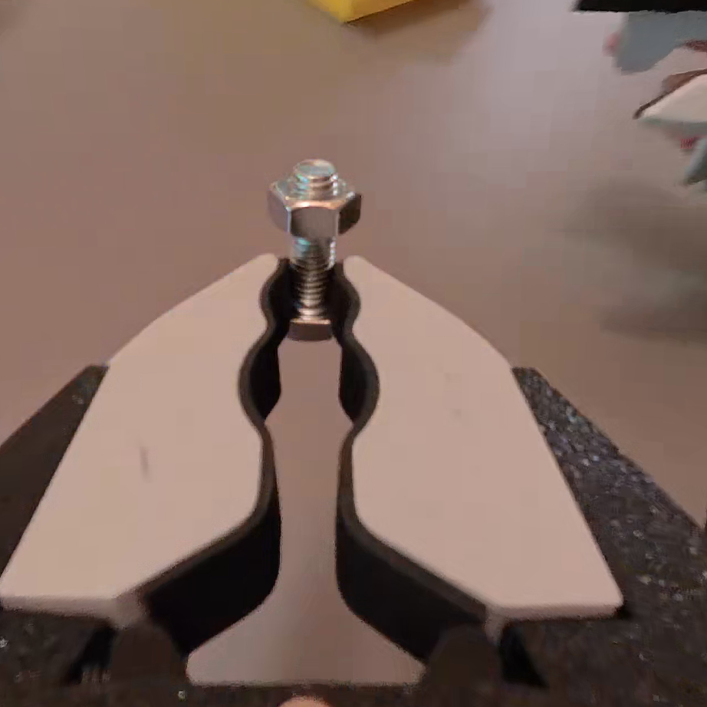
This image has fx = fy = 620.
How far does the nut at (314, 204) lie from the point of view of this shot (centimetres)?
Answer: 11.7
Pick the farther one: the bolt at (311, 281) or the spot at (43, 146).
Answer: spot at (43, 146)
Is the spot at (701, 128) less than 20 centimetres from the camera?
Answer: no
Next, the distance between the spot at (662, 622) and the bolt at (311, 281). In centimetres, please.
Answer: 8.4
